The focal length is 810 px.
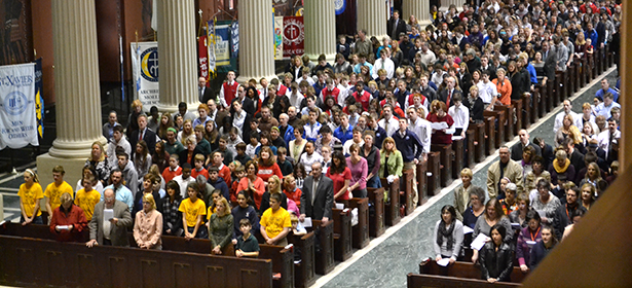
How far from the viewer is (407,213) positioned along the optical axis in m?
15.0

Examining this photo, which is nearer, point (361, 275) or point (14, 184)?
point (361, 275)

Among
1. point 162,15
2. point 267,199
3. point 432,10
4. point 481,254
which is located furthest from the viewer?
point 432,10

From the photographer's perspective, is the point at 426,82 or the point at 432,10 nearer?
the point at 426,82

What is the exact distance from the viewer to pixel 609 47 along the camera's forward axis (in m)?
27.8

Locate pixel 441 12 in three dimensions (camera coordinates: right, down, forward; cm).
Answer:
(484, -505, 3142)

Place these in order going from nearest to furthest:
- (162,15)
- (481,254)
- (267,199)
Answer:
(481,254)
(267,199)
(162,15)

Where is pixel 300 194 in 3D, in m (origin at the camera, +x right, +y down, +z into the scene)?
(-0.23, 0.76, 12.15)

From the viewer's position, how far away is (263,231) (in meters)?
11.0

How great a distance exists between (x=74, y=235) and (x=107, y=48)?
13.8 metres

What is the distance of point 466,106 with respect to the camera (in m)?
17.8

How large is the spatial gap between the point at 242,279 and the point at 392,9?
2648 centimetres

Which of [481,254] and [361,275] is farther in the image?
[361,275]

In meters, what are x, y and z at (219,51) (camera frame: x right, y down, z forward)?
(-2.84, -2.71, 23.97)

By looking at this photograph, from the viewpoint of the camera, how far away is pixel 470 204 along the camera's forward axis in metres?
11.1

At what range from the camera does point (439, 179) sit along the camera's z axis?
16.3m

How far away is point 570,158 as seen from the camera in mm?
12906

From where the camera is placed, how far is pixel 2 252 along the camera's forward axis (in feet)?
39.3

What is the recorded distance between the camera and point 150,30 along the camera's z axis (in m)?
25.6

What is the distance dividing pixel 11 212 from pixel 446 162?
28.4 ft

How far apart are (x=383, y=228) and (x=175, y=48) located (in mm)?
6400

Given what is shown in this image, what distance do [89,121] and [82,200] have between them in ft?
13.5

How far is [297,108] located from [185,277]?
7.31 meters
